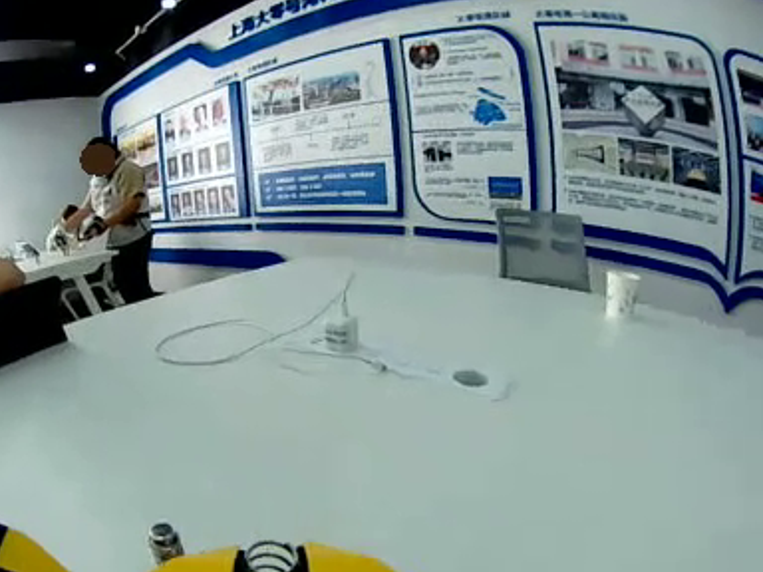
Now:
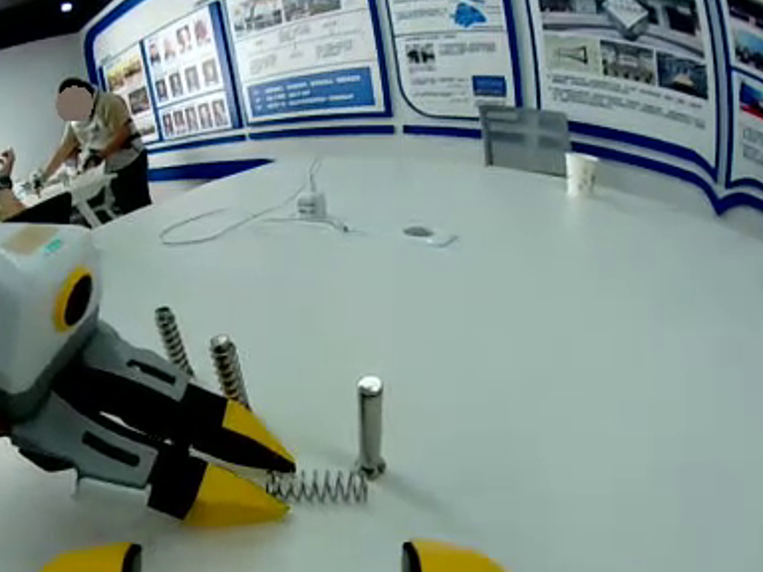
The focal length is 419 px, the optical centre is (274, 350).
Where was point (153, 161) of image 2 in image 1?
[158, 241]
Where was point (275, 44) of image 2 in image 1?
[291, 132]
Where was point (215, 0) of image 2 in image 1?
[235, 80]
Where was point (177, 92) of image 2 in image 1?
[188, 172]
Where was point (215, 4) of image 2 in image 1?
[235, 85]
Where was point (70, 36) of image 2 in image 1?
[90, 100]
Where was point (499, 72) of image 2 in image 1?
[516, 173]
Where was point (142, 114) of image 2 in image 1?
[151, 190]
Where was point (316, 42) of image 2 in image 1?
[333, 133]
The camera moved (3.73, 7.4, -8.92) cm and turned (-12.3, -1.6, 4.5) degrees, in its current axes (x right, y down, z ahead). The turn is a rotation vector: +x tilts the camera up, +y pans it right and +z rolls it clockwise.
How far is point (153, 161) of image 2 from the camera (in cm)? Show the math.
In image 1: (158, 241)
Lens distortion: too large to triangulate
Depth ≈ 387.4 cm
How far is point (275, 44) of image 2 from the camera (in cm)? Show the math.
In image 1: (291, 132)
Lens distortion: too large to triangulate
Depth ≈ 223.7 cm
